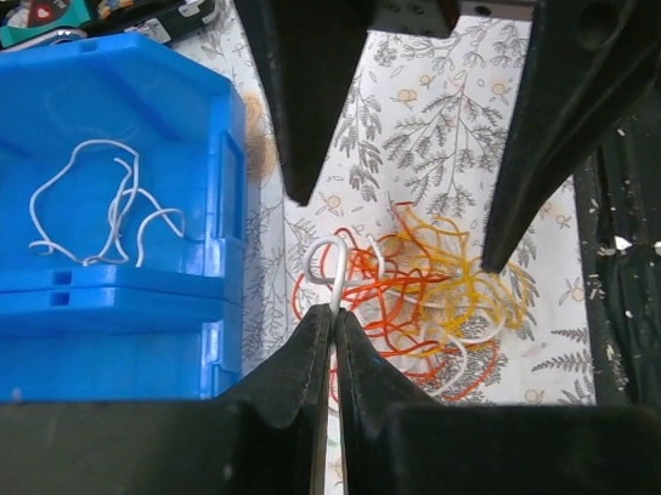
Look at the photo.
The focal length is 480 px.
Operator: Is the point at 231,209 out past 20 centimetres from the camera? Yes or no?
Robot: Yes.
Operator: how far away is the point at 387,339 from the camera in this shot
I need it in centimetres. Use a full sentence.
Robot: From where the picture was taken, the point at 387,339 is about 32.1 centimetres away.
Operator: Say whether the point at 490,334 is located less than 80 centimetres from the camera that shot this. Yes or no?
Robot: Yes.
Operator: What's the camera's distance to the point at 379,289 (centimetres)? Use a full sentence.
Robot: The distance from the camera to the point at 379,289 is 33.0 centimetres.
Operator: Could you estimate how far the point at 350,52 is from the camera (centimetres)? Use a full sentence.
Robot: From the viewpoint of this photo, the point at 350,52 is 19.3 centimetres away.
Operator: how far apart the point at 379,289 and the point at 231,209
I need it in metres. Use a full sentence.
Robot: The point at 231,209 lies at a distance from the point at 379,289 of about 0.115 metres.
